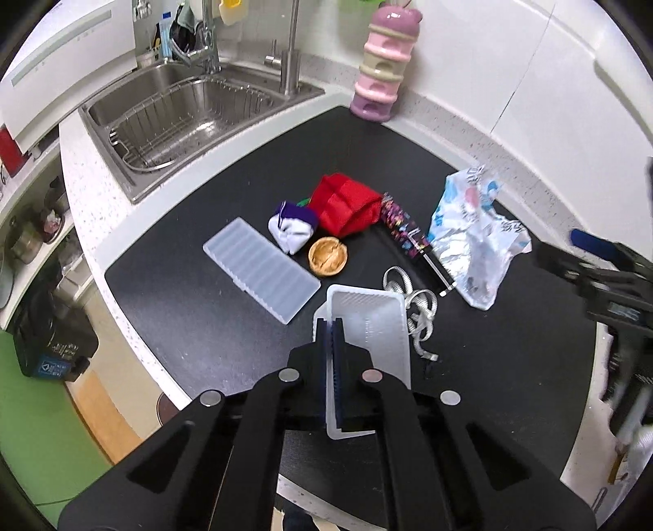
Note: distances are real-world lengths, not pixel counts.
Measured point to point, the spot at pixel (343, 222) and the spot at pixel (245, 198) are 11.9 centimeters apart.
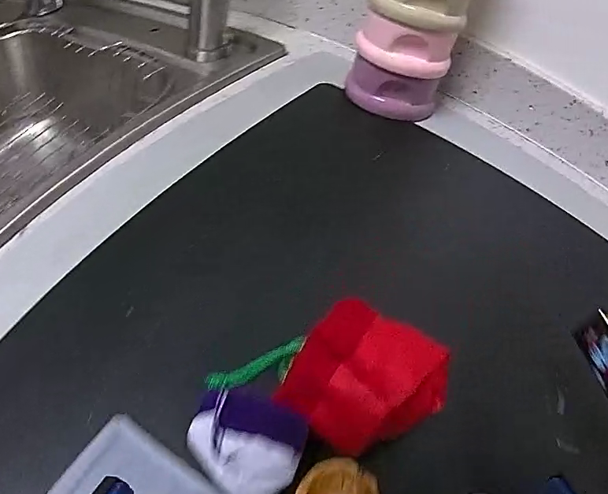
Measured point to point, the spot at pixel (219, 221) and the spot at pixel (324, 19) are 27.3 centimeters apart.
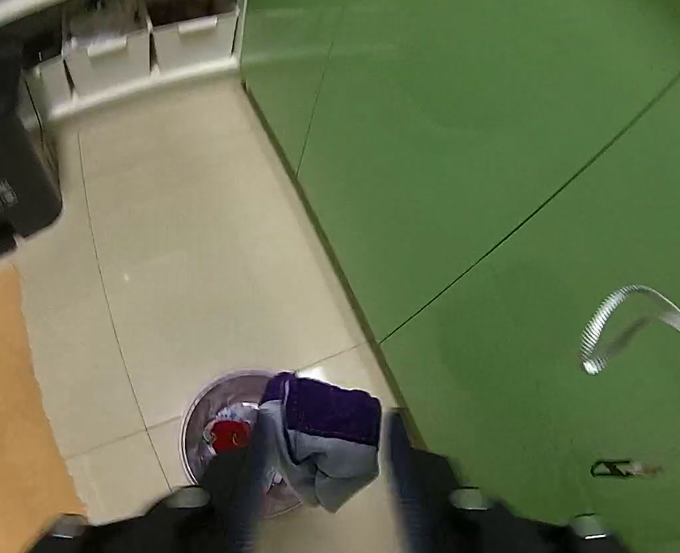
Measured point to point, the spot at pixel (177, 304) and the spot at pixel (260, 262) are 19.0 centimeters apart.
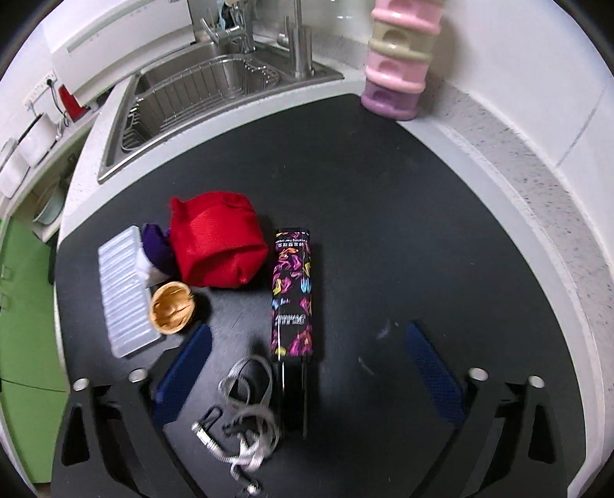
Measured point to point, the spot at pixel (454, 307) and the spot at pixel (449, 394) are 10.0 centimeters apart.
